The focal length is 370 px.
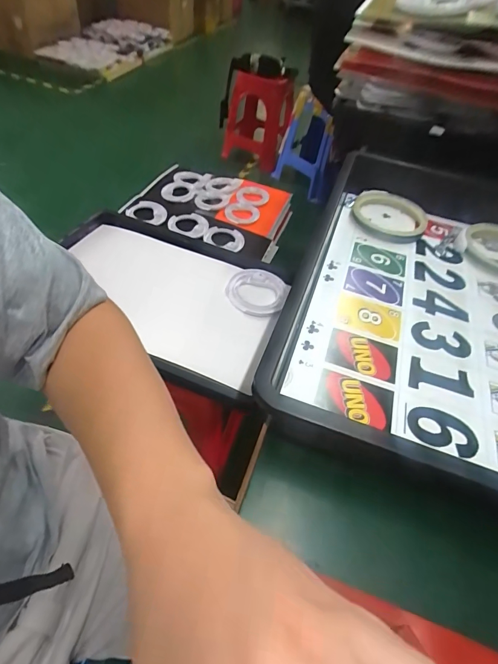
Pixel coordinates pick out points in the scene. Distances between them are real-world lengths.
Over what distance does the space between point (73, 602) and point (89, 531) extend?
6.5 cm

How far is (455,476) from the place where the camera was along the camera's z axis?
285mm

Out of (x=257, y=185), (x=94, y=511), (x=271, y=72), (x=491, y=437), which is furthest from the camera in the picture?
(x=271, y=72)

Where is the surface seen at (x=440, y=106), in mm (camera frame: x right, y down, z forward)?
(387, -457, 756)

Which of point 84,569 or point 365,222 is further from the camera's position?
point 365,222

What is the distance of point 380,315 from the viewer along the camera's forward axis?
48.6cm

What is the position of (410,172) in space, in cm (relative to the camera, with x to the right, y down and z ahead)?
(28.8, -28.5, 66.6)

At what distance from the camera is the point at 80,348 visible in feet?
0.96

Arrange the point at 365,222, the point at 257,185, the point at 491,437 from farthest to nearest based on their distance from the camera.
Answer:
the point at 257,185 → the point at 365,222 → the point at 491,437

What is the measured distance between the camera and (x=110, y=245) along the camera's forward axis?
92.9 centimetres

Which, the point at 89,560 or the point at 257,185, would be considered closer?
the point at 89,560

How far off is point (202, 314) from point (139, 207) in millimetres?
675

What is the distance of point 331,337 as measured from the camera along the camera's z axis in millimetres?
455

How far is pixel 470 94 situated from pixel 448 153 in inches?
9.15

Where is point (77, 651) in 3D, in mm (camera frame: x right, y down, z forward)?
(-188, 350, 410)

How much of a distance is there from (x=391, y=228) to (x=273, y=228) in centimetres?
98.7

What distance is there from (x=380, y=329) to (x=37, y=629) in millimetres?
466

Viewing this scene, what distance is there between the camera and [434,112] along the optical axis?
0.78 m

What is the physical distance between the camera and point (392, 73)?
71.9cm

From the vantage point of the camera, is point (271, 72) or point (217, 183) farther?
point (271, 72)

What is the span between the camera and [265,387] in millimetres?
319

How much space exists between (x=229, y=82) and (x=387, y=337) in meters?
1.91

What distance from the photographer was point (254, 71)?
1777 millimetres
